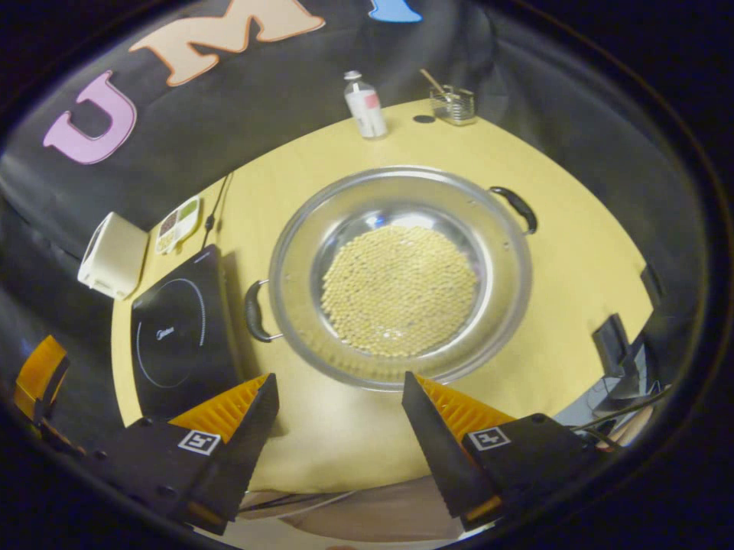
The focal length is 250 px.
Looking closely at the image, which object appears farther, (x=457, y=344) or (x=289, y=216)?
(x=289, y=216)

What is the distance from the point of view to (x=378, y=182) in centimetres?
29.7

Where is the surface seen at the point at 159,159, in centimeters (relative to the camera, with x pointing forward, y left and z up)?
(35.4, 47.4, 32.2)

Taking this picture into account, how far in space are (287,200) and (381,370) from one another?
0.368 metres

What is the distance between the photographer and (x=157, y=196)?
1.387 ft

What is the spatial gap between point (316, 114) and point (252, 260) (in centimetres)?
45.2

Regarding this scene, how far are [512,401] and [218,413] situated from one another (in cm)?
29.9

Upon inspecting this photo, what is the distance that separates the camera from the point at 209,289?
30.6cm

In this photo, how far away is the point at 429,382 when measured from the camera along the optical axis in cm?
12.8

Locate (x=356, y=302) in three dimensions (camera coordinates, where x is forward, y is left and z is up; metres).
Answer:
(0.300, 0.012, -0.038)

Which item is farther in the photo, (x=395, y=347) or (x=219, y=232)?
(x=219, y=232)

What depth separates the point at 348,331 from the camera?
0.932ft

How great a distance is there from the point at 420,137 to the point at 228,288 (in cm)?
50.6

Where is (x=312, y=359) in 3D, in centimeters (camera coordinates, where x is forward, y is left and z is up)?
(21.7, 5.1, -9.2)

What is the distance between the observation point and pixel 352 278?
0.314 meters

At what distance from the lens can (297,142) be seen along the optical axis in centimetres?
52.6

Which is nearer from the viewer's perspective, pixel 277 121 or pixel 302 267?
pixel 302 267

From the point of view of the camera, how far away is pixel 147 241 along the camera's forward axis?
0.487 metres

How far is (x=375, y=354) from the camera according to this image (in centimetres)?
26.4

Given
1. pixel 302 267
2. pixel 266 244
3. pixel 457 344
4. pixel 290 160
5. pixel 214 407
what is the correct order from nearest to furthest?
pixel 214 407 < pixel 457 344 < pixel 302 267 < pixel 266 244 < pixel 290 160

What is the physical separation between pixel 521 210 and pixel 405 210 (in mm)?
155

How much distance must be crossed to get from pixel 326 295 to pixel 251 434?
0.771 ft

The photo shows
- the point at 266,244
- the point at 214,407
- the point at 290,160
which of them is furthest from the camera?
the point at 290,160
